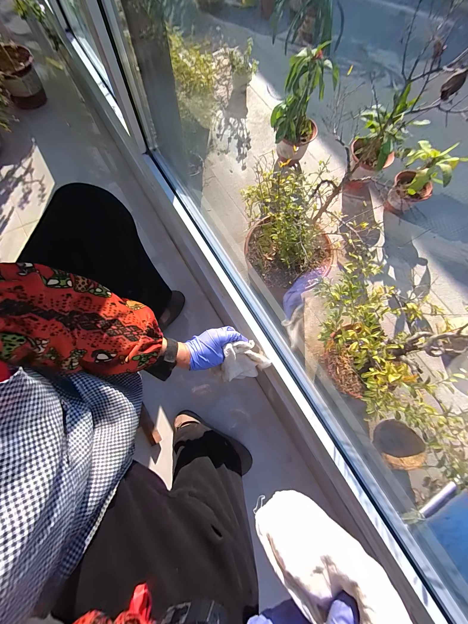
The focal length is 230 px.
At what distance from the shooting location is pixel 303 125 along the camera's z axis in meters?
1.191

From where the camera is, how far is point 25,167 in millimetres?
968

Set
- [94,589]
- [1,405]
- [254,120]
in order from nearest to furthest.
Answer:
1. [1,405]
2. [94,589]
3. [254,120]

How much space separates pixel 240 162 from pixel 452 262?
4.172ft

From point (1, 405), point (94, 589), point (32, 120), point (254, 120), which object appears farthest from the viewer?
point (254, 120)

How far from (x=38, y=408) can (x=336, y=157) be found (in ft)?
6.888

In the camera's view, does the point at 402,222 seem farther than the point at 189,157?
Yes

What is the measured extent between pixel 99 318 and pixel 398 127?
145.1cm

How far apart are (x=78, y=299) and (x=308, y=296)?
98.3cm

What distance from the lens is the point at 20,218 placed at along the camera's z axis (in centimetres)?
94.4

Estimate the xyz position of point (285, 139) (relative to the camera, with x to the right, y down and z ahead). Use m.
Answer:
(0.269, -0.899, 1.215)

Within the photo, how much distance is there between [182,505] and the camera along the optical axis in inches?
13.74

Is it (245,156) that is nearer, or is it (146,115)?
(146,115)

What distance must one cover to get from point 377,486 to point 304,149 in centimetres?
150.5

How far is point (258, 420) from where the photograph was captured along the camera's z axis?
1.166 metres

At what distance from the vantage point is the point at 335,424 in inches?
19.83

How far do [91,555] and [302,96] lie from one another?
1557 millimetres

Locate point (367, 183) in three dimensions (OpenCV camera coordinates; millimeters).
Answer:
(730, -699, 1273)

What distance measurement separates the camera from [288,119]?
1.147 metres

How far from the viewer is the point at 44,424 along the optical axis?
24.3 cm

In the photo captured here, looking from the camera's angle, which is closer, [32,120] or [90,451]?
[90,451]

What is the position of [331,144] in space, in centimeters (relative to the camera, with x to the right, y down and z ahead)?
(68.9, -118.0, 164.3)

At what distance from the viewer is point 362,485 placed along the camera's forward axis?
0.473 metres
